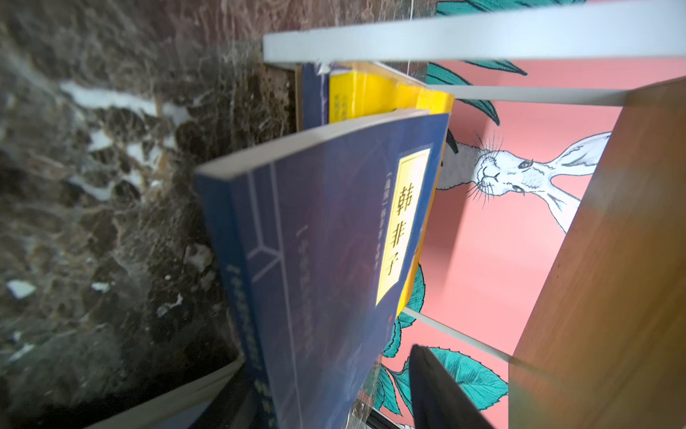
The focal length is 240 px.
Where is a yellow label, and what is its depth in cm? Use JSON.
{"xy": [411, 164], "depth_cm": 12.2}
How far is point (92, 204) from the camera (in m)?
0.09
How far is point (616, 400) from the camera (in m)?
0.12
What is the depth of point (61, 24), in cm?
7.4
